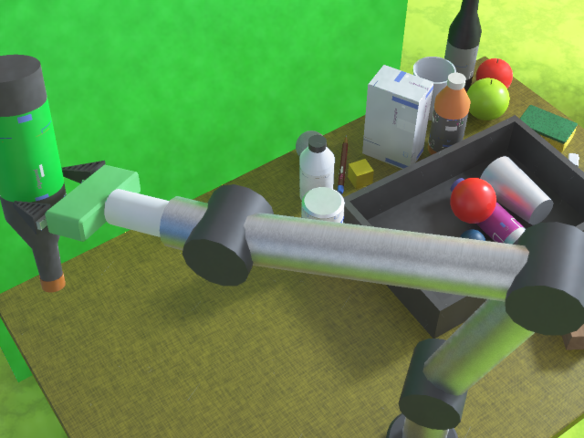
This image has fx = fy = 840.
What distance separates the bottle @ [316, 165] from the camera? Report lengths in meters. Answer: 1.39
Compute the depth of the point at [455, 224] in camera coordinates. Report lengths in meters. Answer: 1.42
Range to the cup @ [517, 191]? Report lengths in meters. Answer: 1.38
